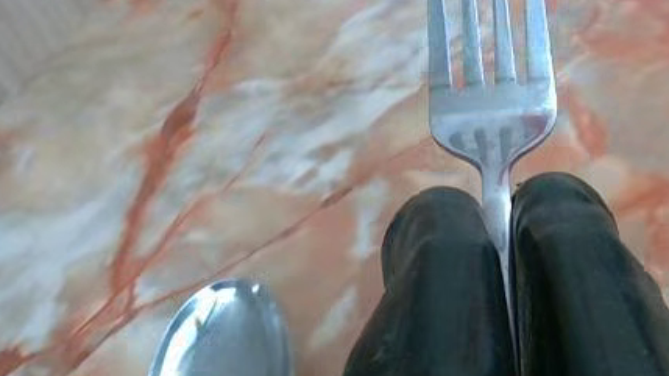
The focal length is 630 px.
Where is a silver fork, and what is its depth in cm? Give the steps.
Location: (487, 124)
Endpoints: (429, 117), (555, 114)
Span in the image = √((555 - 429)² + (117 - 114)²) = 126 px
Physical span ≈ 2.5 cm
Depth = focal length · physical span / span in the image = 630 · 2.5 / 126 = 12.5 cm
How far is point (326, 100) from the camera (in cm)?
27.3
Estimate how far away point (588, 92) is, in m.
0.230
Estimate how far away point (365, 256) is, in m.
0.195
